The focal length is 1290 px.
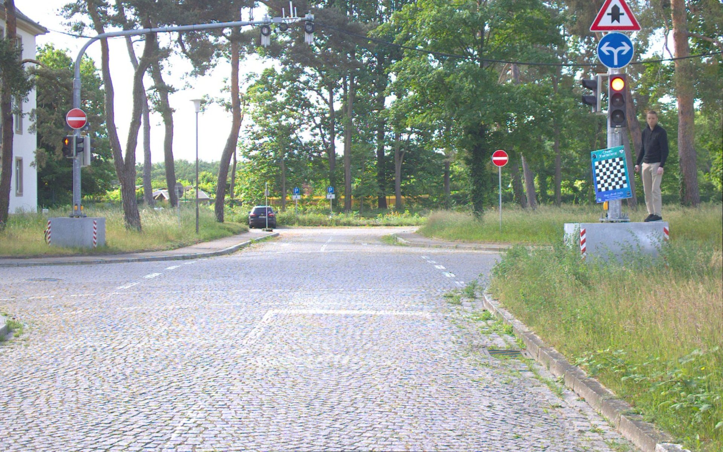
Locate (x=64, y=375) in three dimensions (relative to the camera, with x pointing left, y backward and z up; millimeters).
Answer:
(2640, -11570, -1370)

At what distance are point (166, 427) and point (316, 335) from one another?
19.9 ft

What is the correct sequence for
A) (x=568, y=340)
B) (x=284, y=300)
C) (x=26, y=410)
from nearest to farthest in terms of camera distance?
(x=26, y=410), (x=568, y=340), (x=284, y=300)

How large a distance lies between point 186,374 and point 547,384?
10.7 feet

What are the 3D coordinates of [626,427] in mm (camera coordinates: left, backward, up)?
(-1907, -9192, -1457)

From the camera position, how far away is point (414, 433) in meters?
8.59

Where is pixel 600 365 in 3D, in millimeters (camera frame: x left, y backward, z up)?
(-2088, -11138, -1238)

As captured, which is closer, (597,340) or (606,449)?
(606,449)

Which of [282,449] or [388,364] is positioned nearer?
[282,449]

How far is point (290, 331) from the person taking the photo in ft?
49.4

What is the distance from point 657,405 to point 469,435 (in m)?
1.48

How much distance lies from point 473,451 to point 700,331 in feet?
7.68

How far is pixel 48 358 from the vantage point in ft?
43.0

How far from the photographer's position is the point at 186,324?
16167mm

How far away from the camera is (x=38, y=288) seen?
23.9m

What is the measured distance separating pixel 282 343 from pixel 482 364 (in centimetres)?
232

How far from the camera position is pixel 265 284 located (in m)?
23.5

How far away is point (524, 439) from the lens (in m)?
8.63

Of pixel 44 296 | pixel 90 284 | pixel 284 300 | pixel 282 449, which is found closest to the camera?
pixel 282 449

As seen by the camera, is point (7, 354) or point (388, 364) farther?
point (7, 354)

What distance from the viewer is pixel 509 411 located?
9.73m

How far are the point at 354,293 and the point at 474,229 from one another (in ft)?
94.6

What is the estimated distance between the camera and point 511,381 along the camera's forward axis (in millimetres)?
11431
